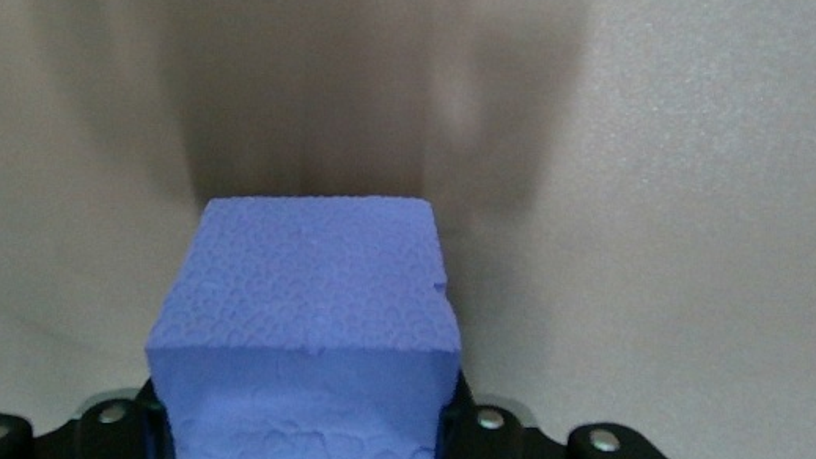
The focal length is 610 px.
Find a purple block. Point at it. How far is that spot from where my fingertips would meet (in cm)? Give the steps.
Where the fingertips would meet: pixel (315, 380), depth ≈ 16.4 cm
Purple block: pixel (305, 340), depth ≈ 11.5 cm
Ahead = object depth - fingertip depth = 11.5 - 16.4 = -4.9 cm
Right of the fingertips ≈ 0.1 cm
Down from the fingertips ≈ -2.6 cm
Straight-line distance = √(ahead² + right² + down²) = √((-4.9)² + 0.1² + (-2.6)²) = 5.5 cm
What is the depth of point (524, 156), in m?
0.156
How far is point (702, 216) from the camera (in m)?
0.151
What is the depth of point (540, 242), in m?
0.166
